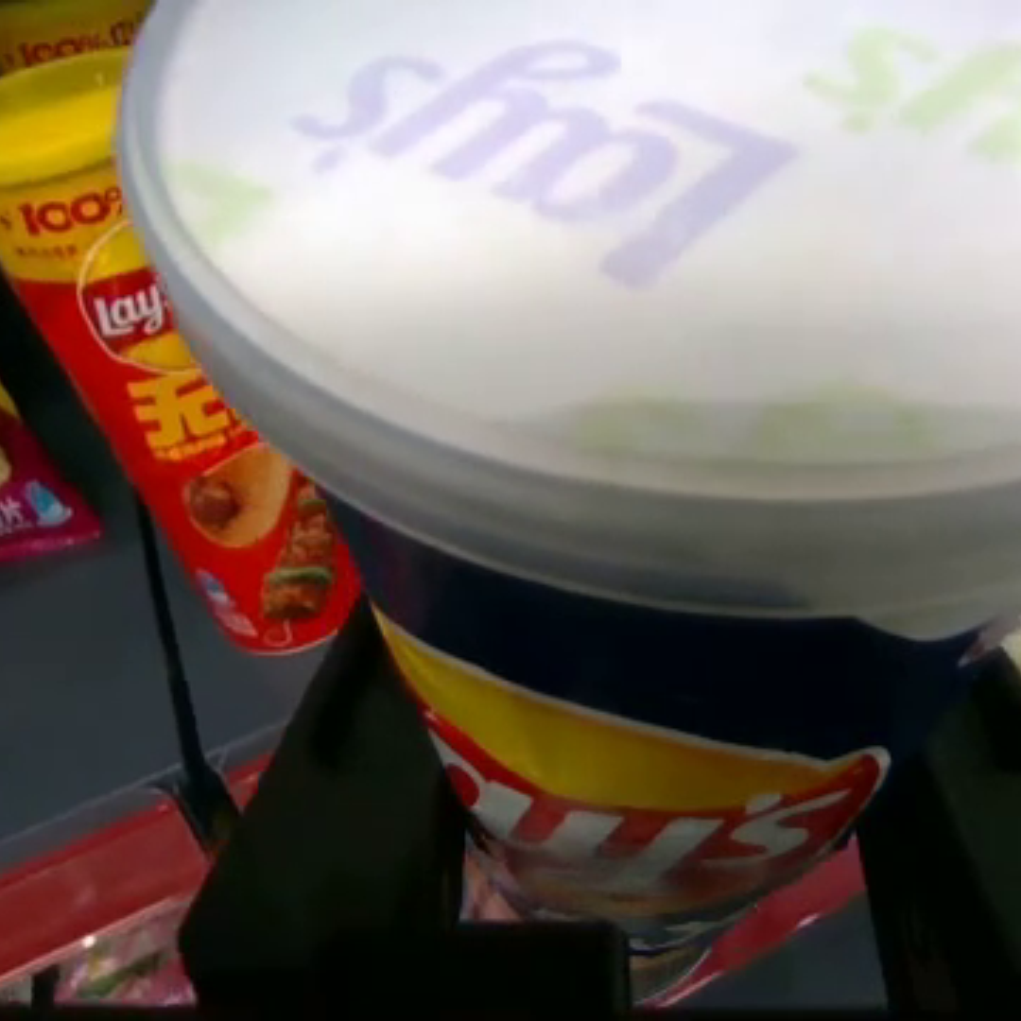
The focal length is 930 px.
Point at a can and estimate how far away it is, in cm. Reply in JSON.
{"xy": [18, 140], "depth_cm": 23.0}
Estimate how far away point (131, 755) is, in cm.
33.9
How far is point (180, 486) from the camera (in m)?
0.299
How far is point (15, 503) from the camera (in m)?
0.405
